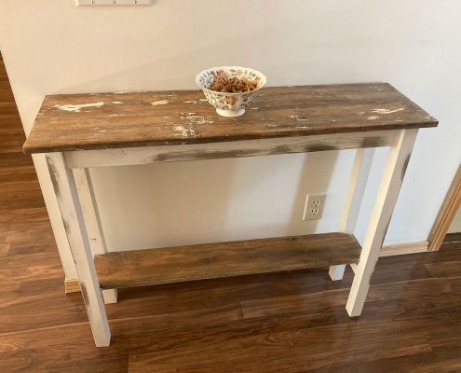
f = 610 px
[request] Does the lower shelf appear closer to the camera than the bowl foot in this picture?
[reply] No
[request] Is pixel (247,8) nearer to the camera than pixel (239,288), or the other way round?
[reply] Of the two, pixel (239,288) and pixel (247,8), the one nearest the camera is pixel (247,8).
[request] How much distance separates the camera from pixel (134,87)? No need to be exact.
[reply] From the lens, pixel (134,87) is about 1.8 metres away.
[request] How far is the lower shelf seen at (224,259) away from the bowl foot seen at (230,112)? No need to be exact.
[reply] Straight-line distance, the lower shelf seen at (224,259) to the bowl foot seen at (230,112): 0.6 metres.
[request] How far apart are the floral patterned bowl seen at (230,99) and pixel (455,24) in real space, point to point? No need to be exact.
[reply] From the floral patterned bowl seen at (230,99) to pixel (455,24) it is 0.8 metres.
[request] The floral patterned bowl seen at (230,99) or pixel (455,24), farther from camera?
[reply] Of the floral patterned bowl seen at (230,99) and pixel (455,24), the more remote from the camera is pixel (455,24).
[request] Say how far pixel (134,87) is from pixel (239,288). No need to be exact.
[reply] The 3D distance between pixel (134,87) and pixel (239,288) comes to 0.8 metres.
